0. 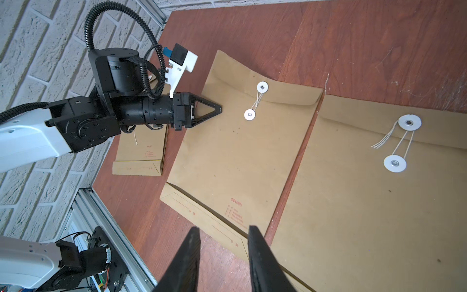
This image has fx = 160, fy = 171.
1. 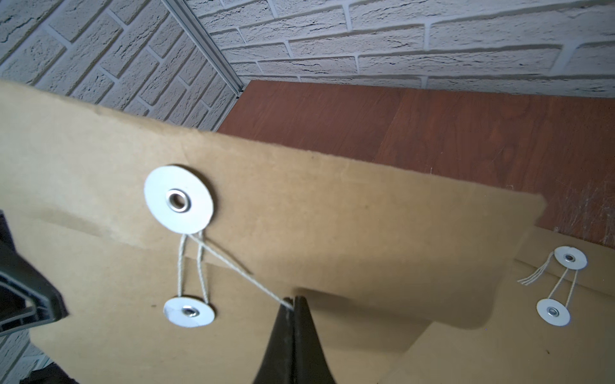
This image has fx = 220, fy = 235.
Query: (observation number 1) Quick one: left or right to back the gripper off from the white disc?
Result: right
